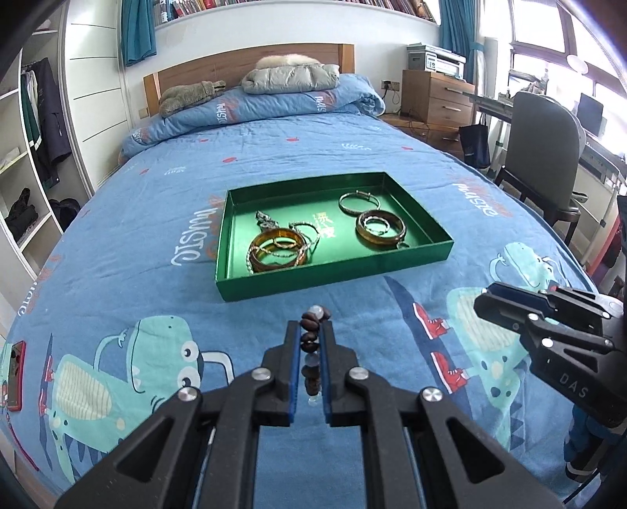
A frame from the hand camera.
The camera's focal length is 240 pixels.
true distance the blue dinosaur bedspread near [118, 274] to the shallow green tray near [337, 274] (m) = 0.347
true distance the point at [300, 338] to the point at [332, 317] (m) = 0.143
true distance the point at [146, 191] to the point at [219, 172] (m) = 0.226
